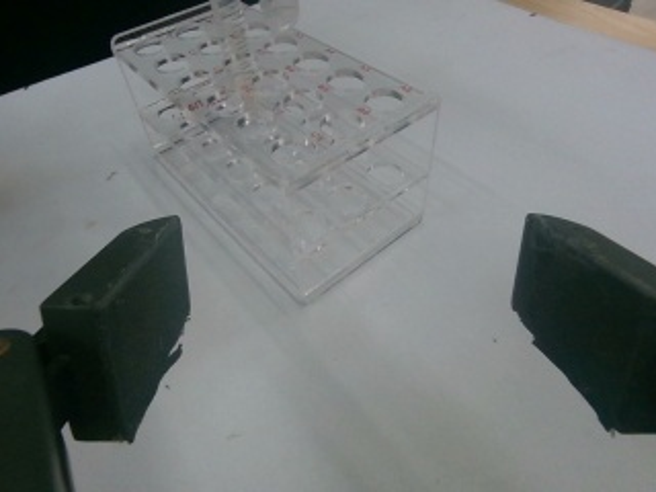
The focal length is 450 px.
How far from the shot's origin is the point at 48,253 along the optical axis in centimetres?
23.0

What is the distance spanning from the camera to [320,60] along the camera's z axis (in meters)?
0.209

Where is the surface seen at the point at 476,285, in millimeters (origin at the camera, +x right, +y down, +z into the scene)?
(68, 18, 206)

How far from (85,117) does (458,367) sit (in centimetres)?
29.4

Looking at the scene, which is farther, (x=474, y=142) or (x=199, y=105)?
(x=474, y=142)

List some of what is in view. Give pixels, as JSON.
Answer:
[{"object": "clear rack", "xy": [285, 154]}]

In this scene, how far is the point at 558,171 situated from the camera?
25.4cm

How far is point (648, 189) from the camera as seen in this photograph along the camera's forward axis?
0.792ft

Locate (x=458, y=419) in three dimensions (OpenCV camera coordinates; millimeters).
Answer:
(49, 65, 168)

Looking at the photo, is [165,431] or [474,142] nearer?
[165,431]

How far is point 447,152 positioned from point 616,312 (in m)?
0.208

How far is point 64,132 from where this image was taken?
0.985ft

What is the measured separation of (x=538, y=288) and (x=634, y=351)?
2.3cm

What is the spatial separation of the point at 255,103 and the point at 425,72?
187 millimetres

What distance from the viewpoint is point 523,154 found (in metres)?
0.265

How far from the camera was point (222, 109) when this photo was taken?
18.8 centimetres

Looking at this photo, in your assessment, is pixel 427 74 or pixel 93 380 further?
pixel 427 74

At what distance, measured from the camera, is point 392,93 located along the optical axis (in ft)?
0.611
